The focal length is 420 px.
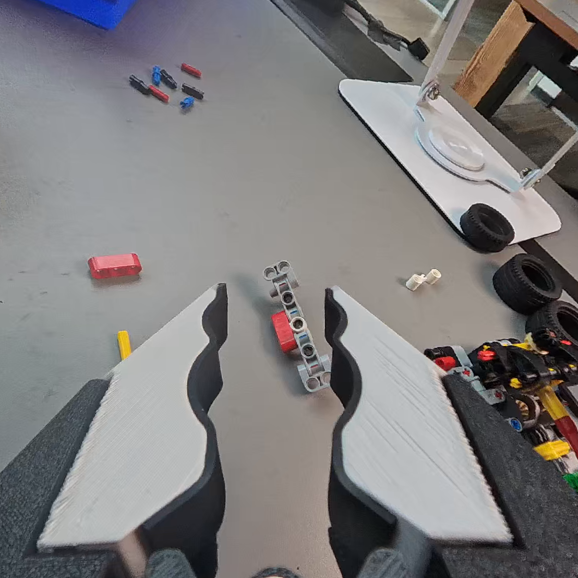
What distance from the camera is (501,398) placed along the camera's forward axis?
0.697ft

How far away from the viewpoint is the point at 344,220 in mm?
305

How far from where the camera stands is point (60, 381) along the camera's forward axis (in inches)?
6.46

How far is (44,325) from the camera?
0.176 meters

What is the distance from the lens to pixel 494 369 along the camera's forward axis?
20.3cm

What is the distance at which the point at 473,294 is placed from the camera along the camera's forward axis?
12.12 inches

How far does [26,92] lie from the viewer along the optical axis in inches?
10.37

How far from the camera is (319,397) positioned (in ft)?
0.673

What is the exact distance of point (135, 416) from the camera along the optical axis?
0.080 metres

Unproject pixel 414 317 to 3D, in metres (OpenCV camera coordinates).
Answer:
(0.080, 0.021, 0.269)
